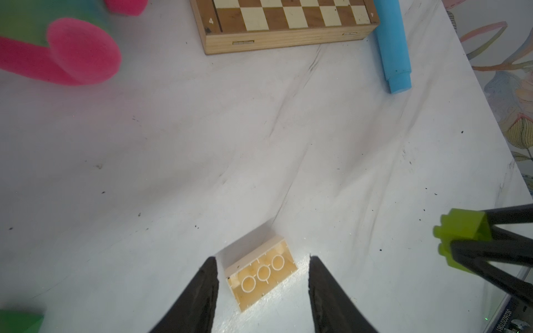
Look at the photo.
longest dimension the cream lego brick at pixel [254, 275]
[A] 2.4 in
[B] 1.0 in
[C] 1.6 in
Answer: A
